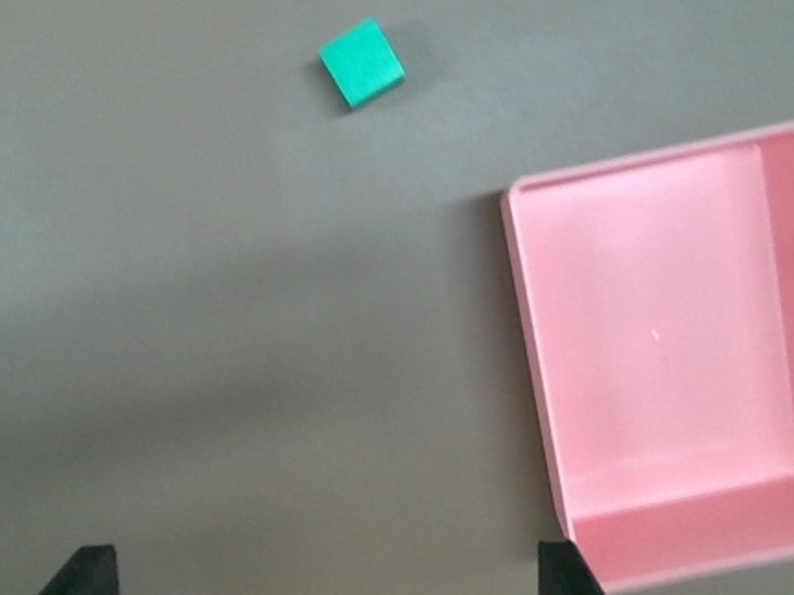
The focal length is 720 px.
The direct distance between the pink tray located at (x=693, y=284) and the green cube located at (x=361, y=59) works out to 34 centimeters.
For the green cube located at (x=361, y=59), the width is 5 centimeters.
